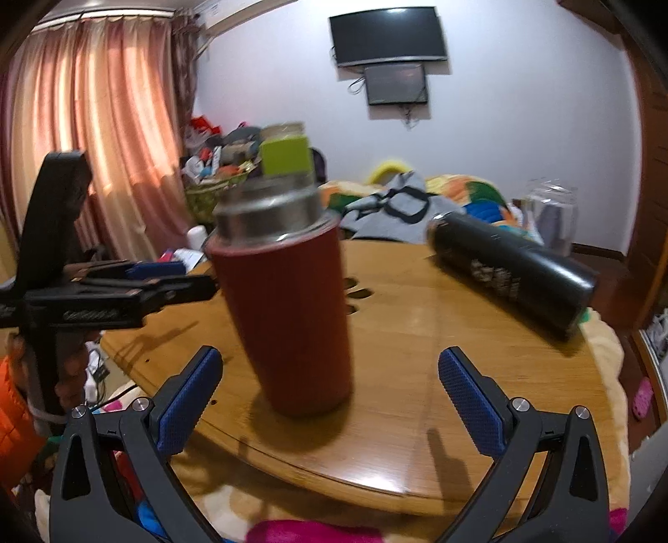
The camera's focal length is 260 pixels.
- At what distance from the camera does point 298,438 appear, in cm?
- About 12.9 centimetres from the camera.
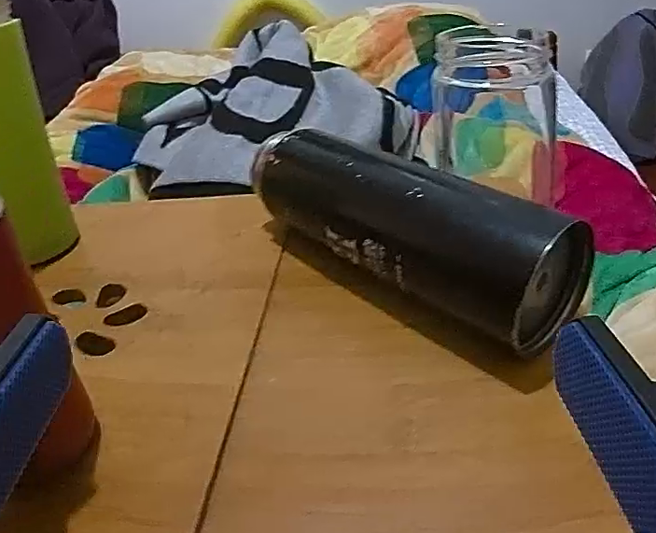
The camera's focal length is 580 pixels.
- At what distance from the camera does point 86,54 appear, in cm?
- About 101.4 centimetres from the camera.
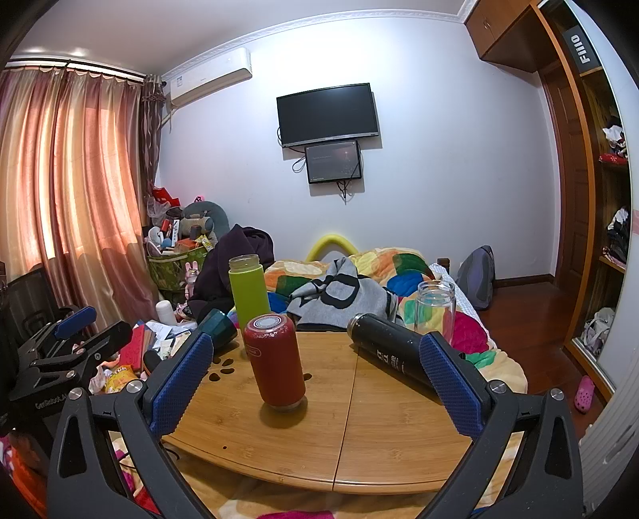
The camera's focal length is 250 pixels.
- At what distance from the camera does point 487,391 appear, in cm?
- About 6.3 centimetres from the camera.
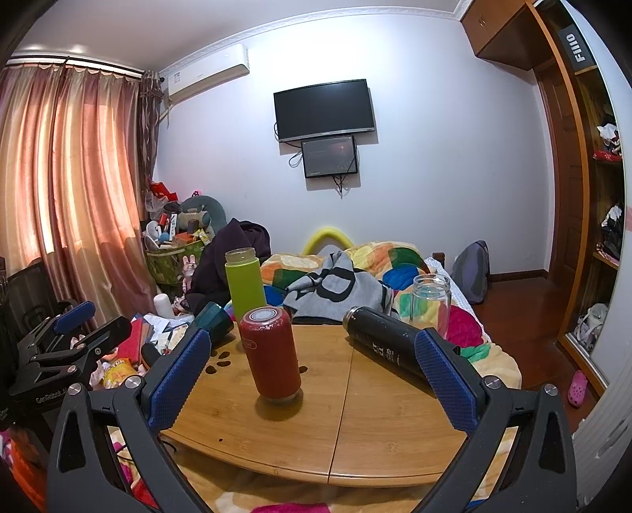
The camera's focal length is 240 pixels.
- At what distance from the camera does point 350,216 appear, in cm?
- About 188.1 centimetres from the camera.
